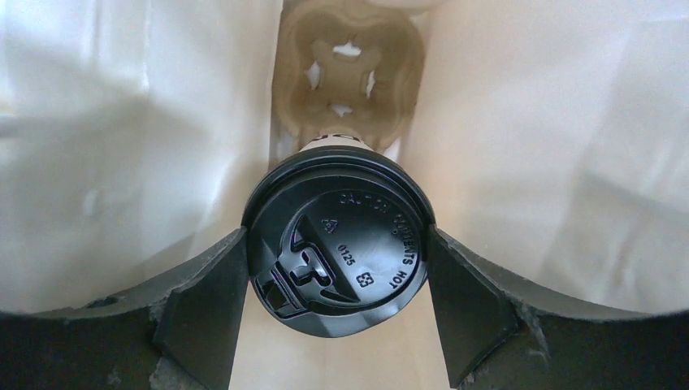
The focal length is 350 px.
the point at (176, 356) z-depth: 3.1in
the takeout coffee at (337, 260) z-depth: 5.8in
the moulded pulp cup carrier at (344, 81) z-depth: 9.3in
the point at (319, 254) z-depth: 5.8in
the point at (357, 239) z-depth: 5.7in
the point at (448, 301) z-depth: 4.6in
